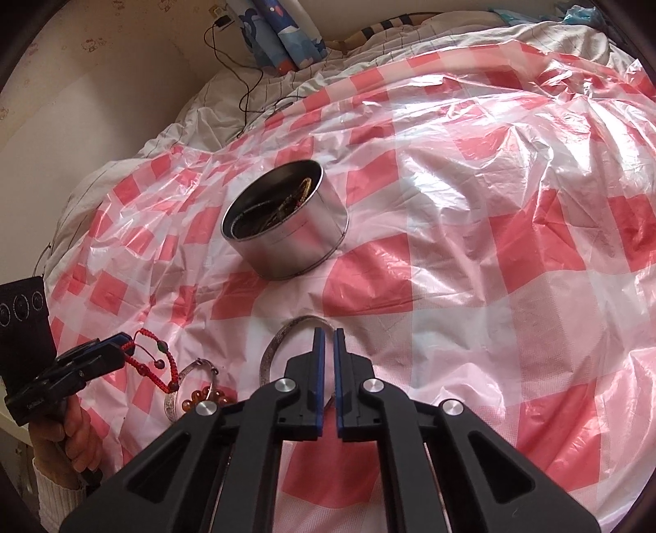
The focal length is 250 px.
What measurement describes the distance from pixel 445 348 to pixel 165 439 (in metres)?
0.122

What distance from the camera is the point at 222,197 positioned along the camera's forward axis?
30.9cm

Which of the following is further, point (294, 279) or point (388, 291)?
point (294, 279)

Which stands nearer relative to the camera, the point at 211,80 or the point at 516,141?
the point at 516,141

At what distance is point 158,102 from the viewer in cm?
66.0

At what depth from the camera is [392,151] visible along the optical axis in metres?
0.216

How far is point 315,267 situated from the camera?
185 millimetres

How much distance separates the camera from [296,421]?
66mm

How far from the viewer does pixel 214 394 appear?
163 millimetres

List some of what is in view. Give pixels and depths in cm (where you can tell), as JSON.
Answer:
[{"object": "silver bangle", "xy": [283, 336]}, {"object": "wall", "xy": [103, 82]}, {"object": "sheet", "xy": [212, 329], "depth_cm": 20.0}]

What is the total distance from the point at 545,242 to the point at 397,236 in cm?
9.5

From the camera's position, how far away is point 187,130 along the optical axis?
55.0 centimetres

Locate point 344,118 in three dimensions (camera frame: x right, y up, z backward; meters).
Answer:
(0.022, 0.229, -0.317)

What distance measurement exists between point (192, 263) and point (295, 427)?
0.275m

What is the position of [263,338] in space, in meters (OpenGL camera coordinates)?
(-0.045, -0.043, -0.166)

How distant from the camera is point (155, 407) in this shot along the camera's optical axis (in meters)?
0.170

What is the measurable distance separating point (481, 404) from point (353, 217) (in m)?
0.161

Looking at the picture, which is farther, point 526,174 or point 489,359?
point 526,174
